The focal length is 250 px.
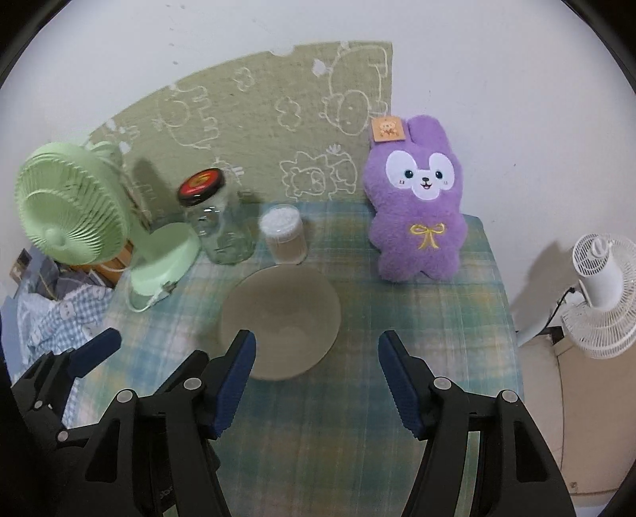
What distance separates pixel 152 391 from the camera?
0.260 meters

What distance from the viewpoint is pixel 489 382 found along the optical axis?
21.7 cm

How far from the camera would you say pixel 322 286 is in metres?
0.252

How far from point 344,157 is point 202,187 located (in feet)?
0.699

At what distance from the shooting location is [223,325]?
0.237m

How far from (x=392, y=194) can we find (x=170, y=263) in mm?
368

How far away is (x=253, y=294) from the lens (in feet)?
0.877

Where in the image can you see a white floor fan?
(600, 290)

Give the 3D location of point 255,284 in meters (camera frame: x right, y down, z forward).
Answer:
(-0.067, 0.013, 0.268)

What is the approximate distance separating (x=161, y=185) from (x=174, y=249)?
156 mm

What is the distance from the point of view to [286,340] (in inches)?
9.66

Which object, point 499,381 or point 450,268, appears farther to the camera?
point 450,268

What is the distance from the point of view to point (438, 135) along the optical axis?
0.835 feet

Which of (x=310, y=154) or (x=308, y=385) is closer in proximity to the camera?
(x=308, y=385)

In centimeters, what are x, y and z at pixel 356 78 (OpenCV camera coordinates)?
(5.3, -25.3, 24.3)

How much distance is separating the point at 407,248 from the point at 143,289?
0.433 metres

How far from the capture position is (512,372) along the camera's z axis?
21.4cm
